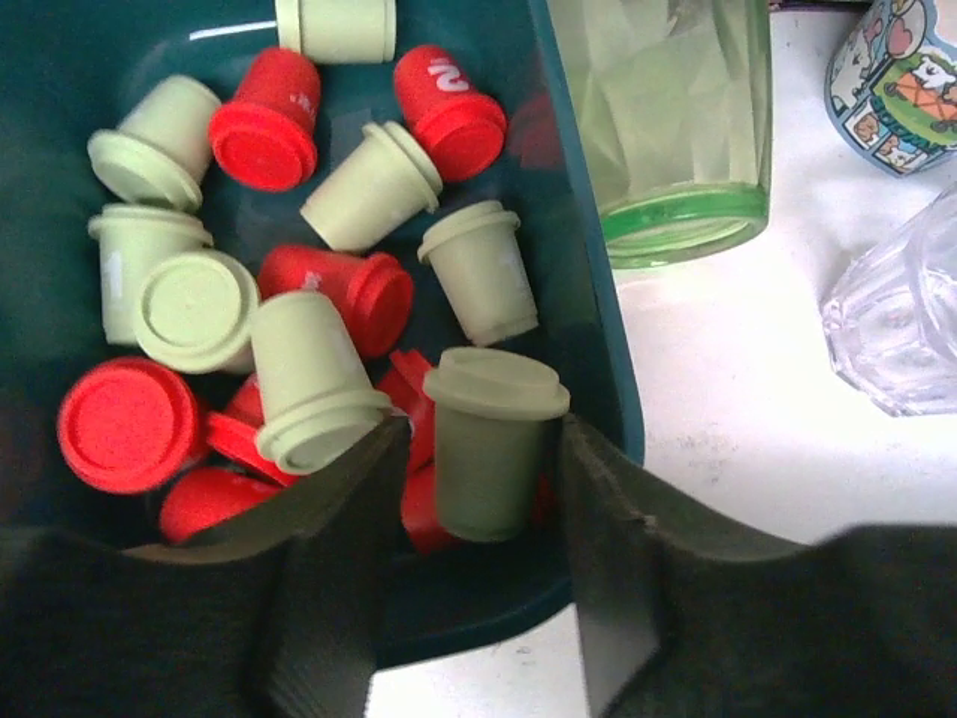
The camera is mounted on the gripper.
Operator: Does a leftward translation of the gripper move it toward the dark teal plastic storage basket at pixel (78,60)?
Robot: yep
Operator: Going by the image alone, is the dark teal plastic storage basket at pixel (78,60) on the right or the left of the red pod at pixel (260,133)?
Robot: left
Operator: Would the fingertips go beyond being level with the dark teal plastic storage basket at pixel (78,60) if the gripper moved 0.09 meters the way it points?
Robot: nope
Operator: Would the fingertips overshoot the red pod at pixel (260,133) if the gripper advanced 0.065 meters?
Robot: nope
